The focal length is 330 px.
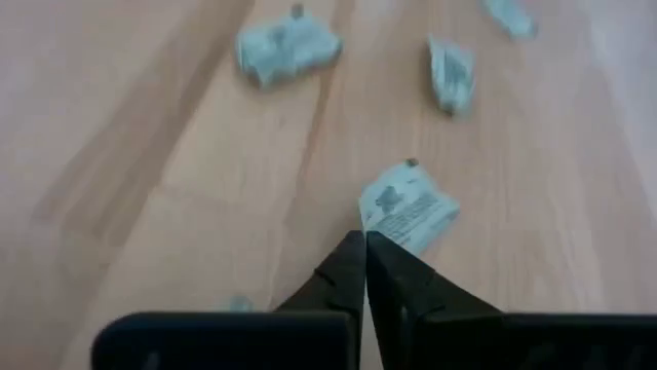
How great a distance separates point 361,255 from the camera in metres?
0.09

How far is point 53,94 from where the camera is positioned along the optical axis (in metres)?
0.11

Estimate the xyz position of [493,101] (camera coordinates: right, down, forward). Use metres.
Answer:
(0.091, -0.048, 0.184)

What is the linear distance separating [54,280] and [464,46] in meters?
0.22

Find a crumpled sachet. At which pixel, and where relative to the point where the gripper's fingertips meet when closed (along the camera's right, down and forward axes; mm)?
(408, 209), offset (21, -10, 23)

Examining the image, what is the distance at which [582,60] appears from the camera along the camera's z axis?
9.36 inches

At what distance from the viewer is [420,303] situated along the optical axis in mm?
61

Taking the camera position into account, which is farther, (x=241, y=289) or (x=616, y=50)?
(x=616, y=50)

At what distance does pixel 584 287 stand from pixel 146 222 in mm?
176

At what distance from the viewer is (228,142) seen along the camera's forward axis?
0.12 m

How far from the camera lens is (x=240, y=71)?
0.467ft

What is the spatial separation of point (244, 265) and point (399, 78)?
0.396ft

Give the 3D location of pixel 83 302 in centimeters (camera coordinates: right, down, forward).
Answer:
(-6.7, 3.2, 9.0)

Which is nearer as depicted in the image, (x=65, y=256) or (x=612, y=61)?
(x=65, y=256)

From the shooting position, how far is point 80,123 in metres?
0.11

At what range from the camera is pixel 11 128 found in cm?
10.5

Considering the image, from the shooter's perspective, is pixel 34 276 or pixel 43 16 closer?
pixel 34 276

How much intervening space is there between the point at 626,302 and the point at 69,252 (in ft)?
0.70
